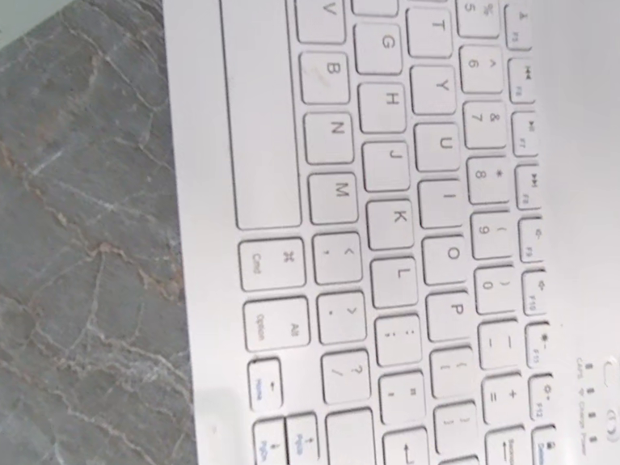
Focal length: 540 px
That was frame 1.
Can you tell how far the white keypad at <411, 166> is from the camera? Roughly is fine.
Roughly 7 inches from the viewpoint.
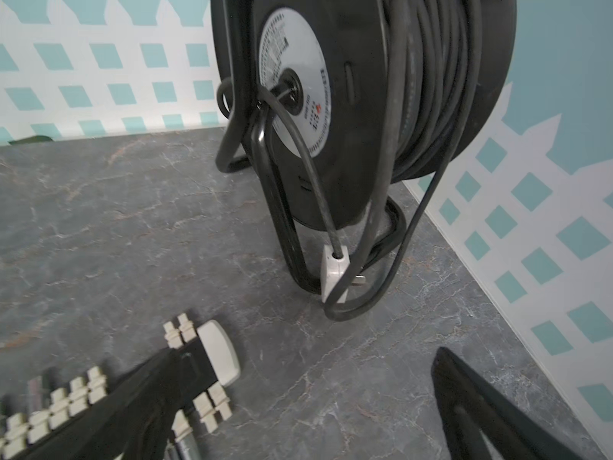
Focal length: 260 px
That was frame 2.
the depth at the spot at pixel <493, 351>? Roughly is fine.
The spot at pixel <493, 351> sits about 12 inches away.
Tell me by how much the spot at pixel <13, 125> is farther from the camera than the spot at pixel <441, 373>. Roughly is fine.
Around 11 inches, I think.
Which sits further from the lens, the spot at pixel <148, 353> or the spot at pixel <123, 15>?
That would be the spot at pixel <123, 15>.
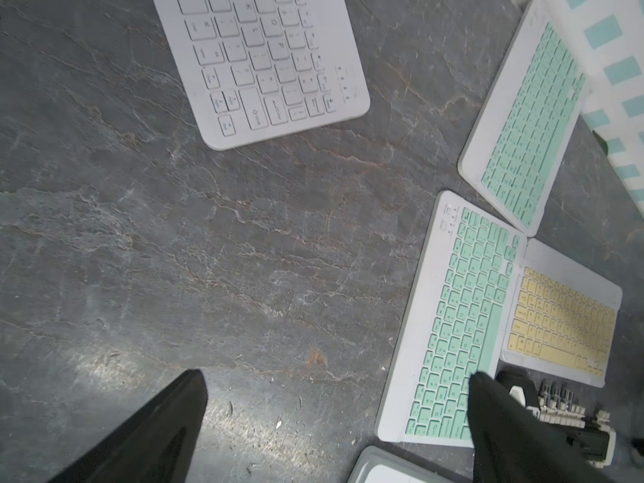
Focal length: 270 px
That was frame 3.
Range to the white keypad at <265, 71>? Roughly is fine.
That's 8 inches.
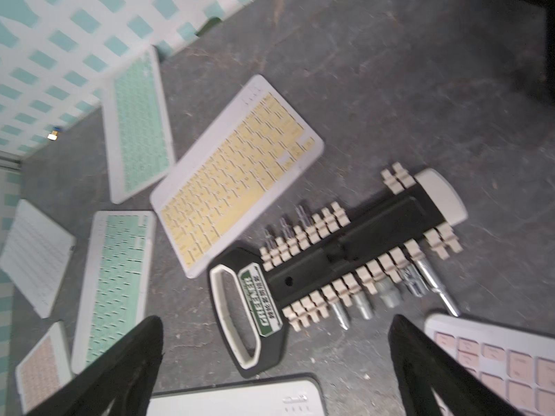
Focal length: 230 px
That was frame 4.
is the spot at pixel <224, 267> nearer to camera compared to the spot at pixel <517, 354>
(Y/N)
N
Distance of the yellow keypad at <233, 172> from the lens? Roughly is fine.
Roughly 13 inches from the viewpoint.
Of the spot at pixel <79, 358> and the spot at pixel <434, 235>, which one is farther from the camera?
Farther: the spot at pixel <79, 358>
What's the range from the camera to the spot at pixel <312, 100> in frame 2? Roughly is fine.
Somewhere near 6 inches.
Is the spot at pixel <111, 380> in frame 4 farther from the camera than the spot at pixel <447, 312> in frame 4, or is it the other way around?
The farther one is the spot at pixel <447, 312> in frame 4.
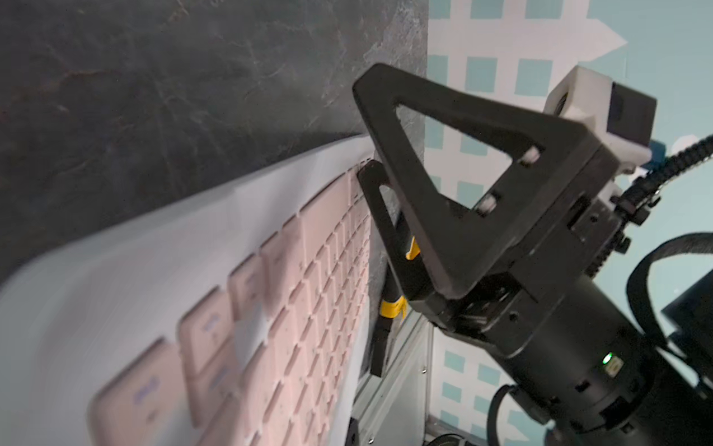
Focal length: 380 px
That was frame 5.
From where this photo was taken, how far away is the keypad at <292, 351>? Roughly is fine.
I'd estimate 5 inches.
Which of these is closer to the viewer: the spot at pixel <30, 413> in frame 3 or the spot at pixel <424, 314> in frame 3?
the spot at pixel <30, 413> in frame 3
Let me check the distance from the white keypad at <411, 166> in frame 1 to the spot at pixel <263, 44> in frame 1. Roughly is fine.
roughly 2 inches
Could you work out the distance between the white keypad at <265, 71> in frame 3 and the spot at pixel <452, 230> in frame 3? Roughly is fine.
Somewhere around 9 inches.
